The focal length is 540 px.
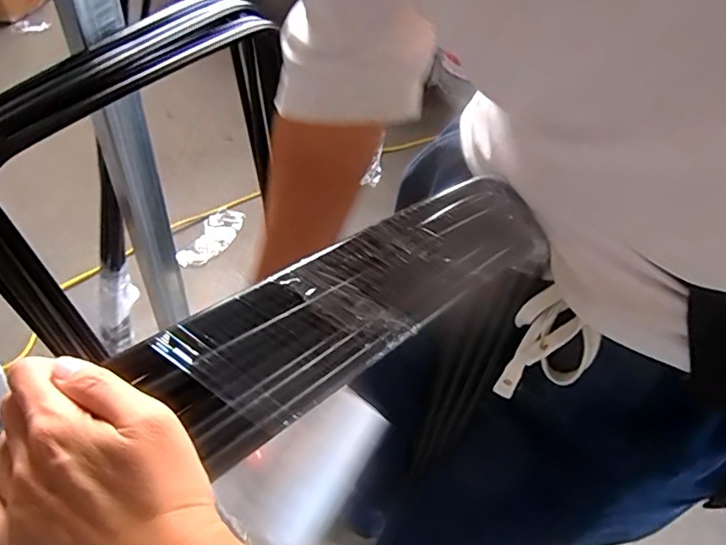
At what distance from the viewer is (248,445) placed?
0.788 ft

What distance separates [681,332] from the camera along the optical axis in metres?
0.325

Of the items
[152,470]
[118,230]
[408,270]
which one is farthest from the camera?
[118,230]

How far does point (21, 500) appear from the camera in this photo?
0.191 meters

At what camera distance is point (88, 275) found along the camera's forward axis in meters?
1.272

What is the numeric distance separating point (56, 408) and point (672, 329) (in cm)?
32.1

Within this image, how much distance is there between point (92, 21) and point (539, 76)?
41.8 cm

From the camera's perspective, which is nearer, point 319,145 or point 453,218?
point 453,218

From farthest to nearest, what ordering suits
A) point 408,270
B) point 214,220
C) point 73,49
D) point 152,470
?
point 214,220 → point 73,49 → point 408,270 → point 152,470

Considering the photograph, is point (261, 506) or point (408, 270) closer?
point (408, 270)

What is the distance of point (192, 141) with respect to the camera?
5.266 ft

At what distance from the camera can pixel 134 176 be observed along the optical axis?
2.056 ft

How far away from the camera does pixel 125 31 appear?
0.468 metres

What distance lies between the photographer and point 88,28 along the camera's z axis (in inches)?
18.01

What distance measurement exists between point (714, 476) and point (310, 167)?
34.1 cm

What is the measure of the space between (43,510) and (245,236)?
127.5cm

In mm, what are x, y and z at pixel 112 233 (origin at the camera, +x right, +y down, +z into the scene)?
(-443, -67, 903)

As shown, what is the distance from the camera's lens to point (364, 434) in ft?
1.155

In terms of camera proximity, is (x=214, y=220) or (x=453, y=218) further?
(x=214, y=220)

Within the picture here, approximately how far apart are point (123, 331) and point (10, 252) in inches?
30.39

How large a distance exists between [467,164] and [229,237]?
110.5 cm

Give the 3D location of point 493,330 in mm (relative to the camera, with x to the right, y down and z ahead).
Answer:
(100, 46, 439)

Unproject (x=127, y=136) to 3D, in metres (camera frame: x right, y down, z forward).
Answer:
(-0.266, -0.152, 0.582)
